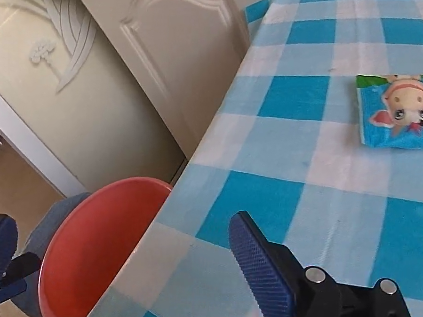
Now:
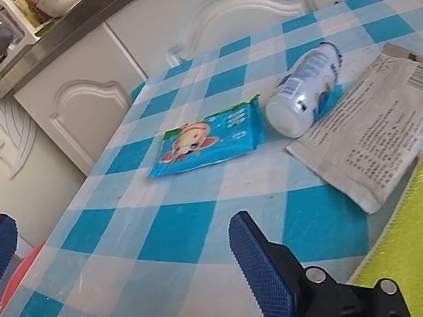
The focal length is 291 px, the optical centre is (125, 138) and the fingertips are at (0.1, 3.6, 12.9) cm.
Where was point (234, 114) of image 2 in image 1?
out of view
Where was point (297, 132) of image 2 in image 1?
out of view
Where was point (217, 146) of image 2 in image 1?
out of view
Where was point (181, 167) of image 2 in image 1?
[415, 143]
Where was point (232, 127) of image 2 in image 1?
out of view
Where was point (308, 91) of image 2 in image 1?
out of view
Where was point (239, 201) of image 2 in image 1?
out of view
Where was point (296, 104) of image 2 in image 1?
out of view
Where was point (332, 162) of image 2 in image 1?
out of view
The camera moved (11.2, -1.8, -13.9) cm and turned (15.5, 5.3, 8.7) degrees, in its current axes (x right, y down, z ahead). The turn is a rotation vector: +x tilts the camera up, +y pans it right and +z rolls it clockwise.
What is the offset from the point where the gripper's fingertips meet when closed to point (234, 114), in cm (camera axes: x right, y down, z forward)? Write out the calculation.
Same point in image 1: out of view, so can't triangulate
Depth by eye ≈ 26.5 cm
Right of the camera ≈ 10.5 cm
Down from the camera ≈ -2.3 cm
From the fingertips = (right, down, depth) − fingertips = (10.5, -2.3, 26.5) − (0.1, 3.6, 12.9) = (10.4, -5.9, 13.6) cm
If I closed now, would that point be between the fingertips? no
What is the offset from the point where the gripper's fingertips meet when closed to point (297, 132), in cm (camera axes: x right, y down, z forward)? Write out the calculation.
Same point in image 1: out of view, so can't triangulate
Depth by eye ≈ 19.6 cm
Right of the camera ≈ 13.2 cm
Down from the camera ≈ -0.4 cm
From the fingertips = (right, down, depth) − fingertips = (13.2, -0.4, 19.6) − (0.1, 3.6, 12.9) = (13.1, -4.0, 6.7) cm
If I closed now, would that point be between the fingertips? no
